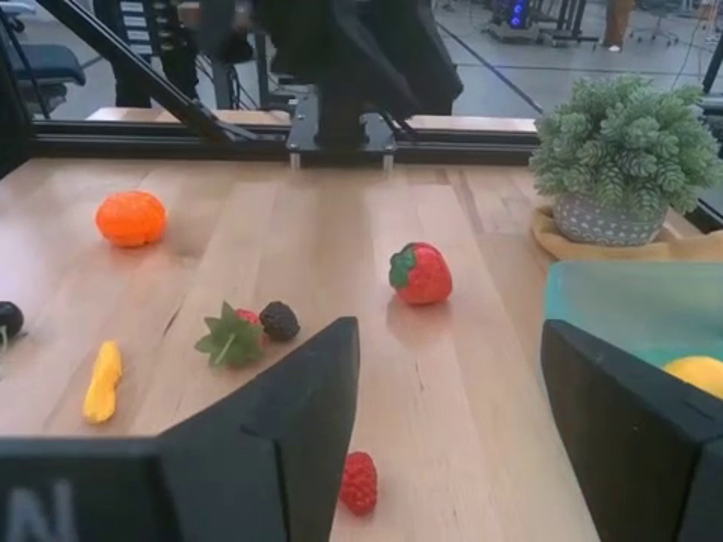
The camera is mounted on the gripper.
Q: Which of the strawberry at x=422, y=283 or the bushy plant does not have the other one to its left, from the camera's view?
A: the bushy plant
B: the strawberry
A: B
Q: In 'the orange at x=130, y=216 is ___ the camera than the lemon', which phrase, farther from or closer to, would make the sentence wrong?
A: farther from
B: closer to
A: B
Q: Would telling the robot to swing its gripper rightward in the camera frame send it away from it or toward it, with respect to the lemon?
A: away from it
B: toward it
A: B
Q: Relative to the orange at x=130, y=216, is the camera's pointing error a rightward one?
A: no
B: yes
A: B
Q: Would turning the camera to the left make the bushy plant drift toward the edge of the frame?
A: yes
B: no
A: A
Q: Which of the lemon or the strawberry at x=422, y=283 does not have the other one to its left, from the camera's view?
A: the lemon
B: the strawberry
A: B
